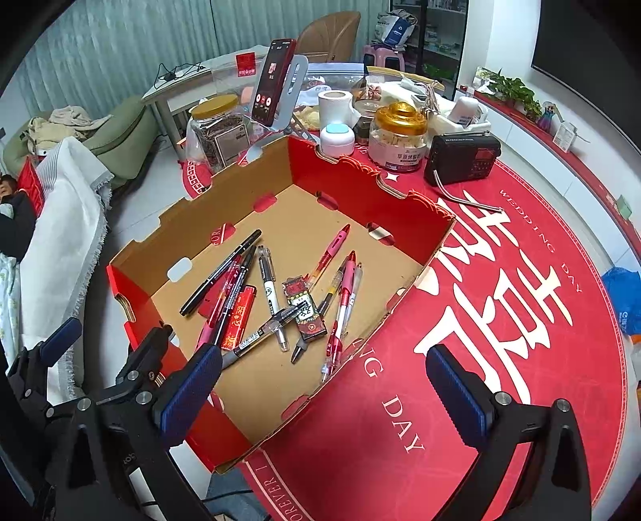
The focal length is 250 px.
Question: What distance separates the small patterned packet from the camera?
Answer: Its depth is about 235 millimeters.

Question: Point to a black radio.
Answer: (463, 158)

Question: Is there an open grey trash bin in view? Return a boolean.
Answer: False

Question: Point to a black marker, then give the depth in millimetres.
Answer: (220, 273), 271 millimeters

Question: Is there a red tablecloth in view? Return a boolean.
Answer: True

